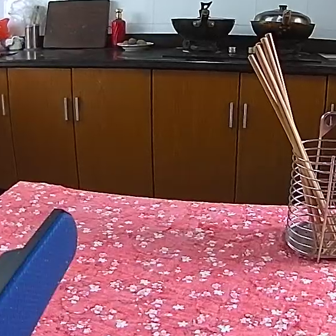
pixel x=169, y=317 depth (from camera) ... 33.3 cm
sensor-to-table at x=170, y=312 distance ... 34.0 cm
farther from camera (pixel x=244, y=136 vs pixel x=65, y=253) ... pixel x=244, y=136
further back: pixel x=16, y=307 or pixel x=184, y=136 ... pixel x=184, y=136
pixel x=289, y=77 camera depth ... 139.9 cm
